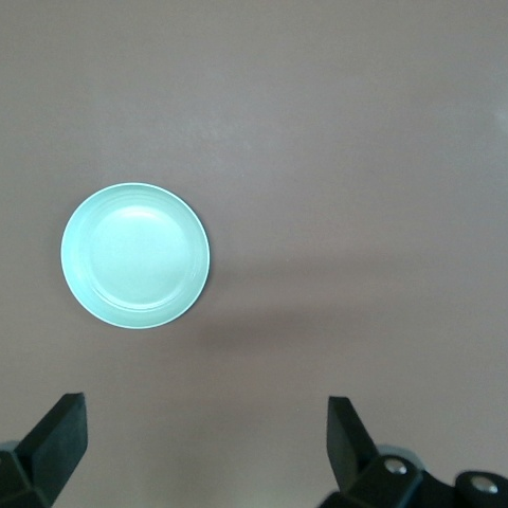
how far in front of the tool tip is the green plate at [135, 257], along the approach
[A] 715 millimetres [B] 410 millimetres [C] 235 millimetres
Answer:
B
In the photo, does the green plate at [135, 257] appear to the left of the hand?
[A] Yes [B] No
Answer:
A
